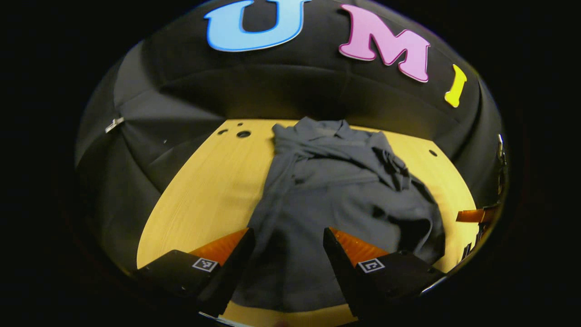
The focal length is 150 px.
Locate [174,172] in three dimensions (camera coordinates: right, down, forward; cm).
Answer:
(-55.6, 3.3, 53.7)

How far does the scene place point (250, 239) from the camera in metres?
0.122

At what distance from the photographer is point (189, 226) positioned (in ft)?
0.694

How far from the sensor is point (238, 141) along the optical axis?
1.448 feet

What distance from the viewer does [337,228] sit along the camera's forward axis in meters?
0.221

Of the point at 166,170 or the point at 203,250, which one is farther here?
the point at 166,170

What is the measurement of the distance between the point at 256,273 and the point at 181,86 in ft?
2.267

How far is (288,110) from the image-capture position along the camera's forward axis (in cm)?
51.7

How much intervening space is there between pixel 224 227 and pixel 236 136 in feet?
1.160

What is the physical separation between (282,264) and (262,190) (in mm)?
170

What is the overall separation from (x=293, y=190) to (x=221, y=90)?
0.475 meters

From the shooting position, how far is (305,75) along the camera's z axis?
1.206ft

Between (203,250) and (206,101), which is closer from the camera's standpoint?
(203,250)

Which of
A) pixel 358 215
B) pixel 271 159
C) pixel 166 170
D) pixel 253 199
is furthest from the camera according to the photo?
pixel 166 170

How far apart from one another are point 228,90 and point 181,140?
0.333 meters

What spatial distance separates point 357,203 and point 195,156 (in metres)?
0.459

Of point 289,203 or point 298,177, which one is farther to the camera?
point 298,177

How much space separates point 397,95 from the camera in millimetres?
351

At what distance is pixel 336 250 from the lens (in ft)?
0.308

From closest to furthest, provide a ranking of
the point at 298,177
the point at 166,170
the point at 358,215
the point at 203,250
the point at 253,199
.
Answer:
the point at 203,250 → the point at 358,215 → the point at 253,199 → the point at 298,177 → the point at 166,170

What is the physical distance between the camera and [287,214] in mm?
246

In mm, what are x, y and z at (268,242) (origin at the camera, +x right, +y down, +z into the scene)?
(-36, 137, 200)

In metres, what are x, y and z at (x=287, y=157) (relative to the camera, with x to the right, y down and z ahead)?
(-0.008, -0.023, 0.335)
